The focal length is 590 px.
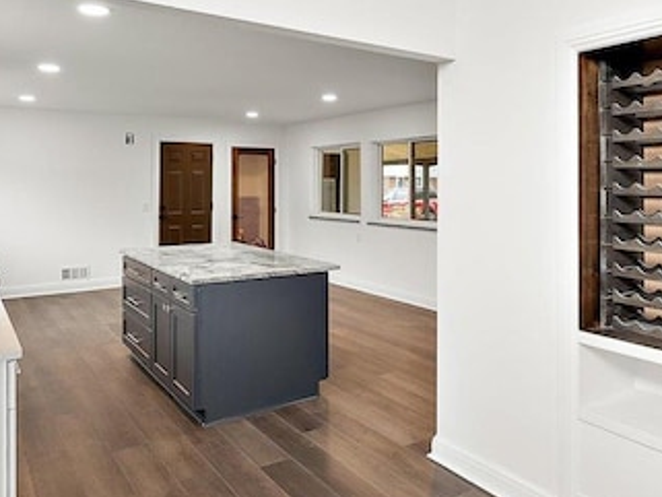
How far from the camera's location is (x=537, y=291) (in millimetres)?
2470

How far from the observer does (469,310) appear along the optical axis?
9.41ft

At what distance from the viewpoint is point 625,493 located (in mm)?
2216

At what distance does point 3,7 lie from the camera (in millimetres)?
3359

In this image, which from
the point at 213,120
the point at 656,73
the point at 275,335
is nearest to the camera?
the point at 656,73

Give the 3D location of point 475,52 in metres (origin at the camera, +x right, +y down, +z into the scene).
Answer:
(0.70, -0.94, 2.68)

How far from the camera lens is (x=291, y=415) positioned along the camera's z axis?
382cm

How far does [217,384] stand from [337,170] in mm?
5560

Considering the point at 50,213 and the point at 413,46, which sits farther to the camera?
the point at 50,213

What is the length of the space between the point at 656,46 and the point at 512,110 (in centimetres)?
62

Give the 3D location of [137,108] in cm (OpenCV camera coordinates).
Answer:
(-246, -182, 758)

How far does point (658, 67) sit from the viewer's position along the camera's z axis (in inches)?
88.3

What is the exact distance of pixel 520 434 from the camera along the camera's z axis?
103 inches

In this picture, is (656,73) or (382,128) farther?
(382,128)

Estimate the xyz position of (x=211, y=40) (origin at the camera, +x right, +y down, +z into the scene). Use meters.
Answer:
(-0.82, -1.46, 4.04)

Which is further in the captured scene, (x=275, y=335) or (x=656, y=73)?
(x=275, y=335)

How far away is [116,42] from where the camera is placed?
4.16m

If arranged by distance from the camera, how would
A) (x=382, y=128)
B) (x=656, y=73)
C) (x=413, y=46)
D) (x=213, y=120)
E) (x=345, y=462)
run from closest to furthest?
(x=656, y=73)
(x=413, y=46)
(x=345, y=462)
(x=382, y=128)
(x=213, y=120)

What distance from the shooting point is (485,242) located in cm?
273

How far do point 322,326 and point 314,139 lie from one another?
5.21m

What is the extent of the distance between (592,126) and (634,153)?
226 mm

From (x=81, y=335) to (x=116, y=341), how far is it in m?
0.44

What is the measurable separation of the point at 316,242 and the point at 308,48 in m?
4.98
